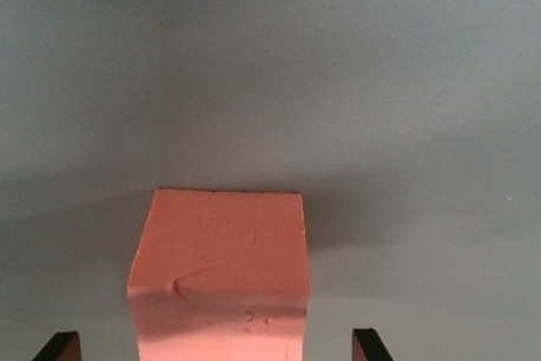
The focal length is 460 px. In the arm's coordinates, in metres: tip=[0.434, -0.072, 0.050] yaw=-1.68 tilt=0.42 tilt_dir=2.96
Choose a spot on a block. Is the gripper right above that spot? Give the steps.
Block: pixel (219, 285)
Going straight down, the gripper lands at: (218, 340)
Offset right in the image: about 0.001 m
Offset up in the image: about 0.023 m
Image right, in the arm's axes = (cos(yaw), sin(yaw)) = (cos(-1.68), sin(-1.68)) = (-0.109, -0.994)
Image up, in the arm's axes = (-sin(yaw), cos(yaw)) = (0.994, -0.109)
Move = offset right * image right + offset up * image up = 0.001 * (-0.109, -0.994) + 0.023 * (0.994, -0.109) = (0.023, -0.004) m
New position = tip + move = (0.434, -0.072) + (0.023, -0.004) = (0.457, -0.076) m
Length of the move = sqrt(0.023^2 + (-0.004)^2) = 0.023 m
Lined up (within 0.02 m)? 0.023 >= 0.02, so no
